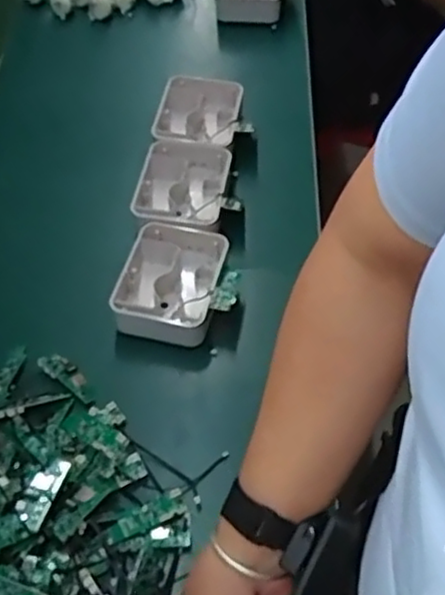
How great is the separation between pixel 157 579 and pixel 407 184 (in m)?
0.40

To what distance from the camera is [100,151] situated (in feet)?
3.62

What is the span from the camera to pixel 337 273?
0.40 meters

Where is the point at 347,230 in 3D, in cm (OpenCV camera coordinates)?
(7.4, -3.9, 40.4)

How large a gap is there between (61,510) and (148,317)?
0.21 m

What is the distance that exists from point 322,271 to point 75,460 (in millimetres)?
317

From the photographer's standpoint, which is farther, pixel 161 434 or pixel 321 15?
pixel 321 15

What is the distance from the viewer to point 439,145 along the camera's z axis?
1.001 feet

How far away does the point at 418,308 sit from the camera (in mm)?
284

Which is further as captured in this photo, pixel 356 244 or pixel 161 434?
pixel 161 434

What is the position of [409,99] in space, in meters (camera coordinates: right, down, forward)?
(0.095, -0.100, 0.346)

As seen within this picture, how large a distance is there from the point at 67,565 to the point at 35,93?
2.278 feet

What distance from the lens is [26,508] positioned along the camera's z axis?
1.805 feet

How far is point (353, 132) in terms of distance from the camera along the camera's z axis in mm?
1193

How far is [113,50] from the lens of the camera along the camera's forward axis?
1050 millimetres

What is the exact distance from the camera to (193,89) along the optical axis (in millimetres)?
879

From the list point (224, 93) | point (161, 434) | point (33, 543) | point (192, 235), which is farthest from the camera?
point (224, 93)

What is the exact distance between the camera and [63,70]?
1.03 meters

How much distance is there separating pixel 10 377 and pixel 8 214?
15.12 inches

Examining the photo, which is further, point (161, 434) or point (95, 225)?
point (95, 225)

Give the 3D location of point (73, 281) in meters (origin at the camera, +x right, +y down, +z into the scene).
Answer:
(-0.235, -0.024, 1.101)

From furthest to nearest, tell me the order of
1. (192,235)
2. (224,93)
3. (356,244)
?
(224,93) > (192,235) > (356,244)

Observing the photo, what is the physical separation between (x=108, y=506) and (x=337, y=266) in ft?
1.11
